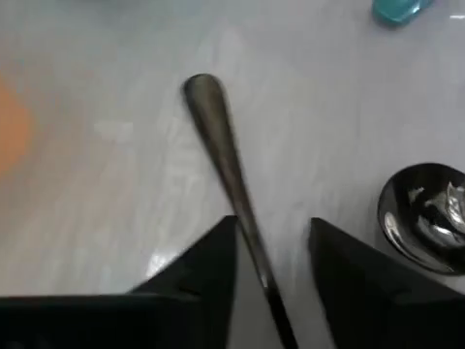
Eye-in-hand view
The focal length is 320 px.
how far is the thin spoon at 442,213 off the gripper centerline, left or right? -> 0.044 metres right
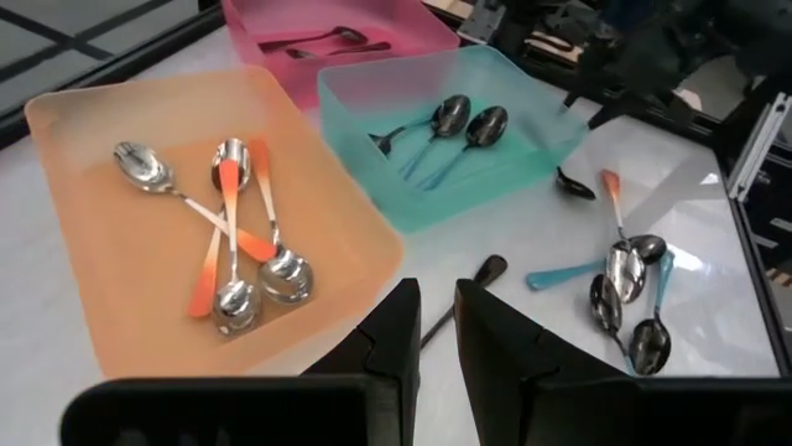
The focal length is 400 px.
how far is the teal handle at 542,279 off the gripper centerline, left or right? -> 0.122 metres right
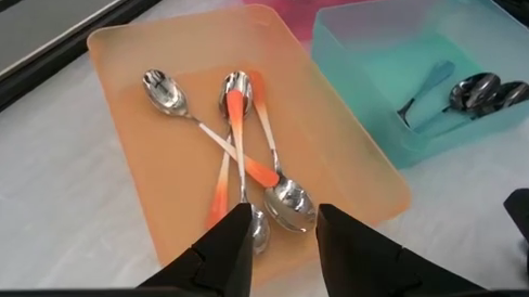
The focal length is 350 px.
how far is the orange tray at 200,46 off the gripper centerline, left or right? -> 0.066 metres left
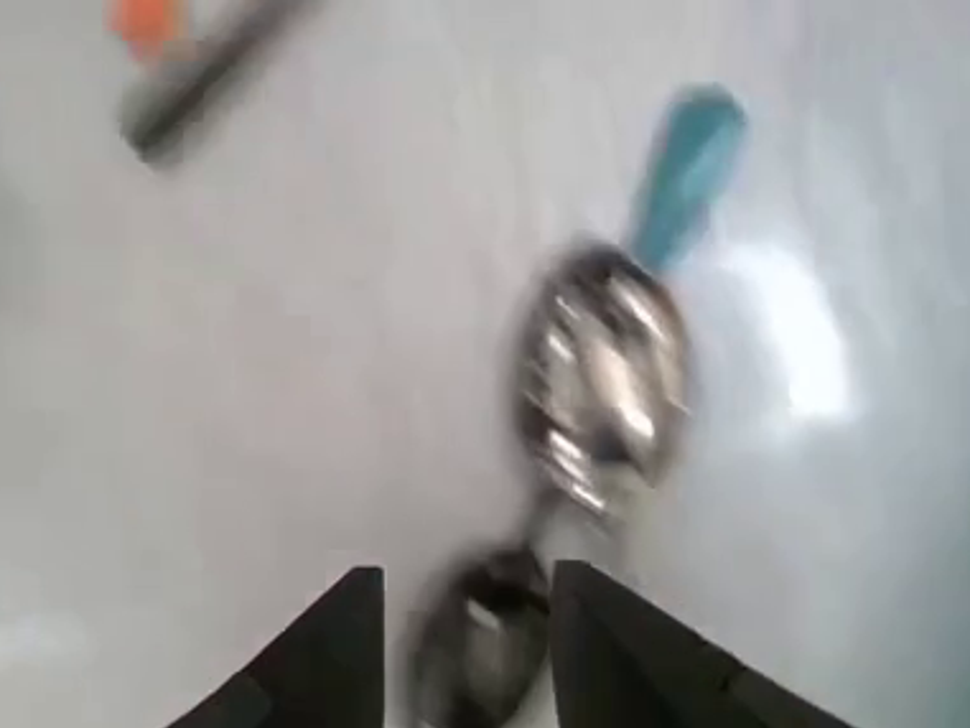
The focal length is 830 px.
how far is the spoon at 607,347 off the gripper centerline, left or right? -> 0.046 metres right
